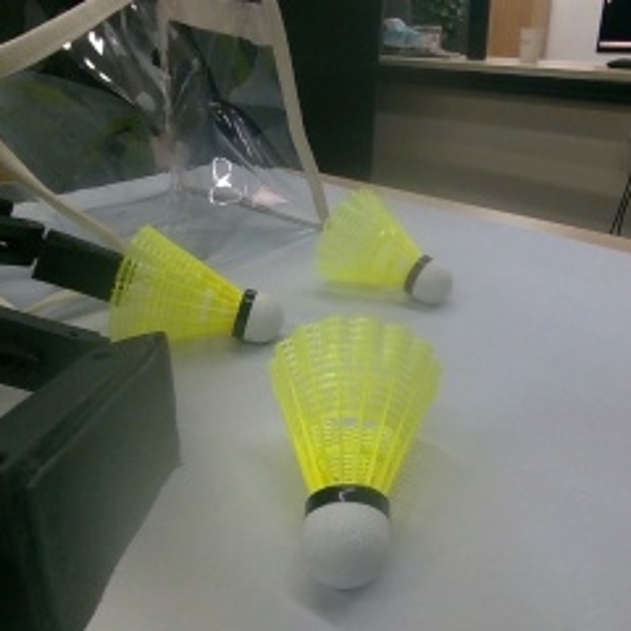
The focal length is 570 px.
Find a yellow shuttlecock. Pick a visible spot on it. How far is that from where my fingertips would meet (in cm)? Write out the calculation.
Where the fingertips would meet: at (435, 348), depth ~ 11.2 cm
Yellow shuttlecock: at (369, 256), depth ~ 34.8 cm
Forward = object depth - fingertip depth = 34.8 - 11.2 = 23.6 cm
Right of the fingertips ~ -2.2 cm
Down from the fingertips ~ -4.2 cm
Straight-line distance = sqrt(forward**2 + right**2 + down**2) = sqrt(23.6**2 + (-2.2)**2 + (-4.2)**2) = 24.1 cm
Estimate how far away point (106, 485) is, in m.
0.065
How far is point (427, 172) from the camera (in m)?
1.945
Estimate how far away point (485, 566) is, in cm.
18.1
